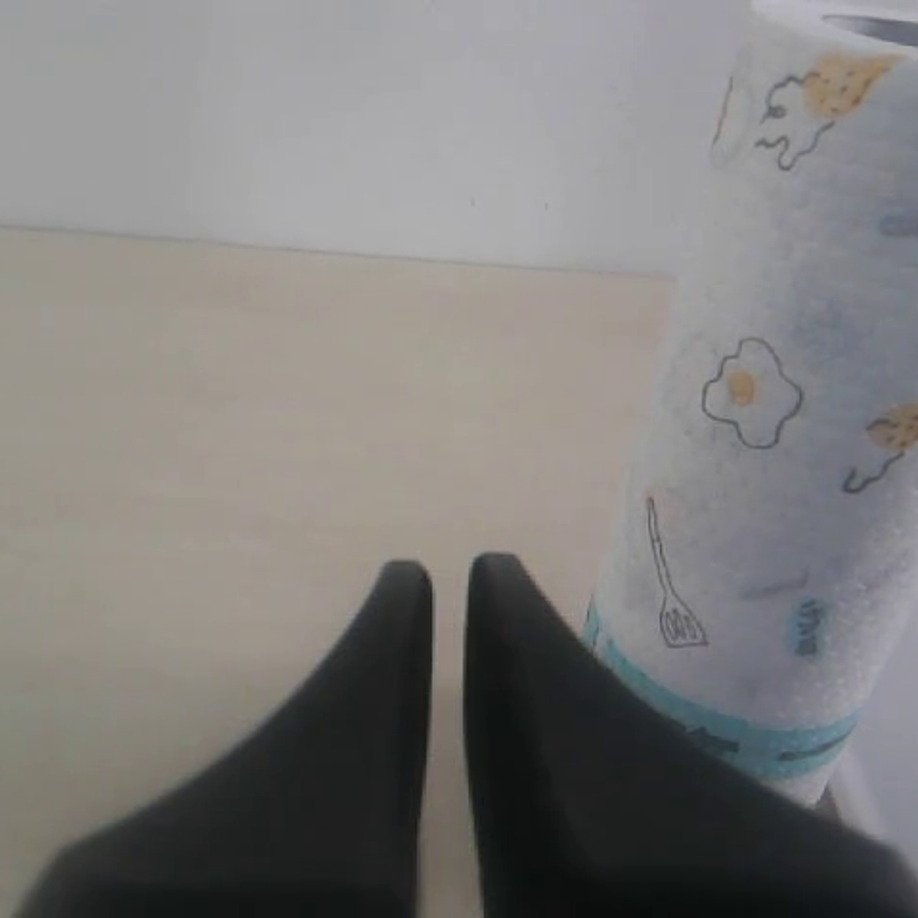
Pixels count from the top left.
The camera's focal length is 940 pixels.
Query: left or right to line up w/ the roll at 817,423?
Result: right
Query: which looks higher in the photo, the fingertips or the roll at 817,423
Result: the roll at 817,423
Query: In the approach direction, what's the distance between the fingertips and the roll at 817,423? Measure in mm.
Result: roughly 88 mm
